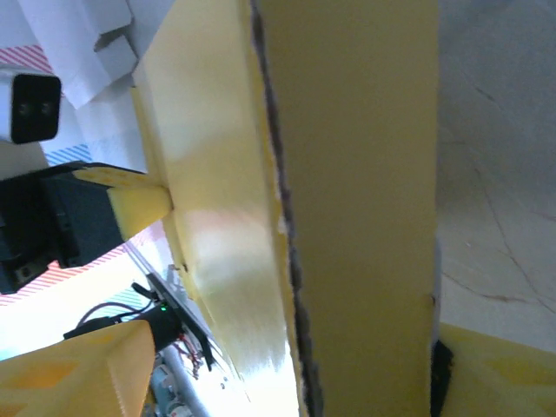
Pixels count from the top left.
The real-world distance between the box at (356,175) and pixel (234,168) is approximately 28 mm.
In this image, the depth of pixel (214,155) is roughly 87 mm.
From the look of it, the box at (356,175) is 53 mm from the camera.
Pixel (17,75) has a depth from the camera of 192 mm.
The photo places pixel (493,311) at a depth of 107 mm.
Pixel (234,168) has a depth from the camera of 71 mm.
Pixel (460,69) sits 88 mm from the camera.
